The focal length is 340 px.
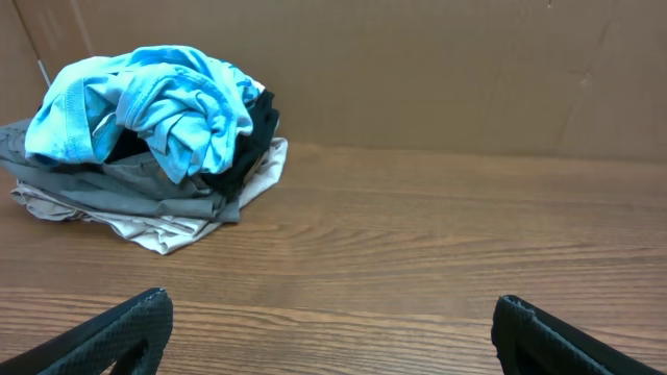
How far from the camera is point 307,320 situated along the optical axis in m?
0.29

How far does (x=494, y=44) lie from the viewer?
521 mm

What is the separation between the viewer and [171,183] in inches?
13.94

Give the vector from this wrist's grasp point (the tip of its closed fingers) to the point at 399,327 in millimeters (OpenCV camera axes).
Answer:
(57, 85, 193)

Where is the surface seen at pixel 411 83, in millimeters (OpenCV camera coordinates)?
(126, -172, 558)

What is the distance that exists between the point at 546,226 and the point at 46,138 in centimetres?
56.4

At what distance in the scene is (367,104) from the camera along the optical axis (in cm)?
57.9

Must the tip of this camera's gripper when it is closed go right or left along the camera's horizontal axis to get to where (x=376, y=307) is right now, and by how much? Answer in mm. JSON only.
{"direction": "right", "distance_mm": 39}

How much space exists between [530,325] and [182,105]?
0.34 m

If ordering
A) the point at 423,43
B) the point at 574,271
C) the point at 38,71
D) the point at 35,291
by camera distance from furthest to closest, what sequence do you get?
the point at 38,71
the point at 423,43
the point at 574,271
the point at 35,291

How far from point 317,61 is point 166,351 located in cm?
44.8

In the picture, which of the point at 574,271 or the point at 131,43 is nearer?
the point at 574,271

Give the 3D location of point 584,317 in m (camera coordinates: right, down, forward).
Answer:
(0.227, 0.118, 0.305)

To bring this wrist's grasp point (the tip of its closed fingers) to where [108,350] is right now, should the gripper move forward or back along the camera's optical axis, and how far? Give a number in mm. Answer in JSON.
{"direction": "back", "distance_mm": 25}

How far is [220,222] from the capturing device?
396mm

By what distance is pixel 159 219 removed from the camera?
367mm

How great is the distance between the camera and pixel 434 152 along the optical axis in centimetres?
61.1

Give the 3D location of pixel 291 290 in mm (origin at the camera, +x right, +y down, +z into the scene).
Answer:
(-41, 96, 319)

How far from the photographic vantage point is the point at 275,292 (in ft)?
1.04

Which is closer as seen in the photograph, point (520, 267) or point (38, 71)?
point (520, 267)

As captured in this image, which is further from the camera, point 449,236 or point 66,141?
point 449,236

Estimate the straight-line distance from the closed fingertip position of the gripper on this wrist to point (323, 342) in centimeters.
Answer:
20.1

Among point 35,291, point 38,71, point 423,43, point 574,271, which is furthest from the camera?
point 38,71

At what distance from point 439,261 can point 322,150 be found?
31.1 centimetres

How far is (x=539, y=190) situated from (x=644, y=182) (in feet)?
0.64

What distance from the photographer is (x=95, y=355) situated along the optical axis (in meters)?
0.07

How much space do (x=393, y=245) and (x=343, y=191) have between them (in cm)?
12.8
